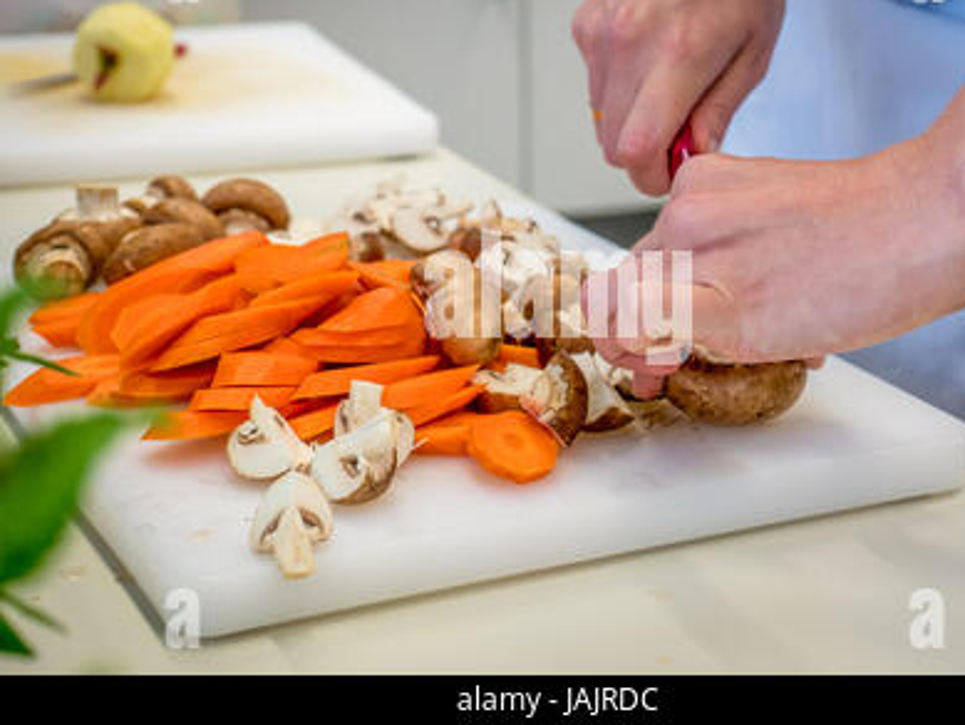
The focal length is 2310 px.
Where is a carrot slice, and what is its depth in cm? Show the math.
Position in the image: (251, 319)
Opposite edges: (174, 343), (323, 304)
Apparent size = sqrt((323 - 174)**2 + (343 - 304)**2) = 154 px
Actual size ~ 5.7 cm
Distance from the camera = focal length * actual size / apparent size = 2310 * 5.7 / 154 = 85.5 cm
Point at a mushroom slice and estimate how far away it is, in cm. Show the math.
Position in the image: (291, 522)
Opposite edges: (289, 577), (296, 472)
Apparent size = sqrt((296 - 289)**2 + (577 - 472)**2) = 105 px
Actual size ~ 3.4 cm
Distance from the camera = focal length * actual size / apparent size = 2310 * 3.4 / 105 = 74.8 cm
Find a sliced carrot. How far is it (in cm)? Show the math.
Position in the image: (160, 284)
Opposite edges: (78, 333), (256, 232)
Apparent size = sqrt((256 - 78)**2 + (333 - 232)**2) = 205 px
Actual size ~ 8.1 cm
Distance from the camera = focal length * actual size / apparent size = 2310 * 8.1 / 205 = 91.3 cm
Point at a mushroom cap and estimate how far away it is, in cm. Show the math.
Position in the image: (735, 391)
Opposite edges: (666, 393), (804, 386)
Apparent size = sqrt((804 - 666)**2 + (393 - 386)**2) = 138 px
Actual size ~ 5.0 cm
Distance from the camera = focal length * actual size / apparent size = 2310 * 5.0 / 138 = 83.7 cm
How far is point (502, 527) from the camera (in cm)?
77.5
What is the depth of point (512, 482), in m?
0.808
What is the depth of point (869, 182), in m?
0.761
